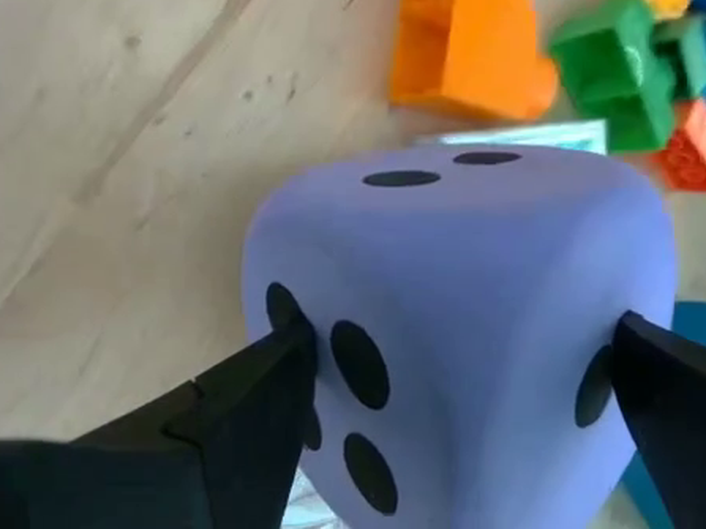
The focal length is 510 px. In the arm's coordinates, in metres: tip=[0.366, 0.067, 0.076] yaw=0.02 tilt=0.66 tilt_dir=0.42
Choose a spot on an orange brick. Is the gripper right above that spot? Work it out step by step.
Orange brick: pixel (698, 163)
Going straight down, the gripper lands at: (461, 334)
Offset right in the picture: about 0.205 m
Offset up in the picture: about 0.045 m
Picture right, in the arm's axes = (cos(yaw), sin(yaw)) = (cos(0.02), sin(0.02)) = (1.000, 0.020)
Picture up, in the arm's axes = (-sin(yaw), cos(yaw)) = (-0.020, 1.000)
Move = offset right * picture right + offset up * picture up = 0.205 * (1.000, 0.020) + 0.045 * (-0.020, 1.000) = (0.204, 0.049) m
New position = tip + move = (0.366, 0.067) + (0.204, 0.049) = (0.570, 0.116) m
Distance to move = sqrt(0.204^2 + 0.049^2) = 0.210 m
Lined up (within 0.02 m)? 0.210 >= 0.02, so no
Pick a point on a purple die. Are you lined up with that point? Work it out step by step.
Purple die: pixel (463, 258)
Going straight down, the gripper lands at: (461, 334)
Offset right in the picture: about -0.019 m
Offset up in the picture: about 0.020 m
Picture right, in the arm's axes = (cos(yaw), sin(yaw)) = (cos(0.02), sin(0.02)) = (1.000, 0.020)
Picture up, in the arm's axes = (-sin(yaw), cos(yaw)) = (-0.020, 1.000)
Move = offset right * picture right + offset up * picture up = -0.019 * (1.000, 0.020) + 0.020 * (-0.020, 1.000) = (-0.019, 0.020) m
New position = tip + move = (0.366, 0.067) + (-0.019, 0.020) = (0.347, 0.087) m
Distance to move = sqrt((-0.019)^2 + 0.020^2) = 0.028 m
Lined up (within 0.02 m)? 0.028 >= 0.02, so no
